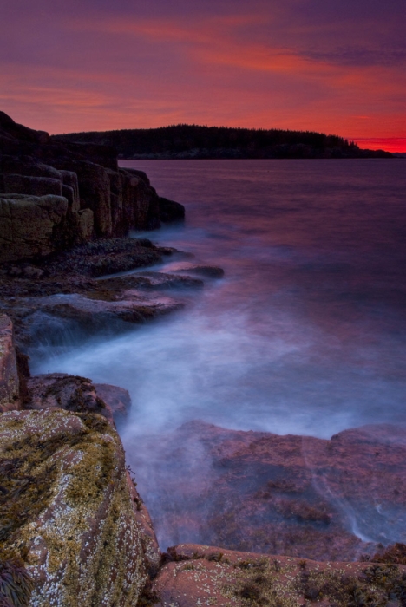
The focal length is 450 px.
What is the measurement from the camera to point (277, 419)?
18.4 ft

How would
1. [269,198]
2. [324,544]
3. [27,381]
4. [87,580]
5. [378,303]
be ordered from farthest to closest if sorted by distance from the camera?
1. [269,198]
2. [378,303]
3. [27,381]
4. [324,544]
5. [87,580]

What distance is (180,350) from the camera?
7523mm

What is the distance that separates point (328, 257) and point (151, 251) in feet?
19.6

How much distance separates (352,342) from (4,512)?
23.2ft

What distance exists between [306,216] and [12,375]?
2005 centimetres

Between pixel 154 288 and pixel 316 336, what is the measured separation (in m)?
3.28

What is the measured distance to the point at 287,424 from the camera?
5488 millimetres

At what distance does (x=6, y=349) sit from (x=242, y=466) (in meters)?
2.28

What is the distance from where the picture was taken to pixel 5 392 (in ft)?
11.0

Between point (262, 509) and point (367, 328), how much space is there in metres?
5.99

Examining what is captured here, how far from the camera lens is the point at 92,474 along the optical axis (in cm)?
199

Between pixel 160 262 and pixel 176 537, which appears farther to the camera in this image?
pixel 160 262

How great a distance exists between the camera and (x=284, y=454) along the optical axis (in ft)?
13.9

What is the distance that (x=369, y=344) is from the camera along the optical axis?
7953 millimetres

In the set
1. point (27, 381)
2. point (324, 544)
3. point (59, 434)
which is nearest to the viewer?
point (59, 434)

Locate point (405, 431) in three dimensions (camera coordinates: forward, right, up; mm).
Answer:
(4949, 2226, -1406)

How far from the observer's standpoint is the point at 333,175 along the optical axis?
1892 inches

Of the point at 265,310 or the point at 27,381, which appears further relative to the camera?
the point at 265,310

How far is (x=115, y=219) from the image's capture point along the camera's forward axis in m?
13.3

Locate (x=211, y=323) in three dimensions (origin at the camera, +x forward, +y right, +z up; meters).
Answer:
(8.76, 0.16, -0.38)

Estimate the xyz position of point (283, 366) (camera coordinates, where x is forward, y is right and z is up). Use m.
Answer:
(7.09, 1.26, -0.99)

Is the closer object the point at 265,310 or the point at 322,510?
the point at 322,510
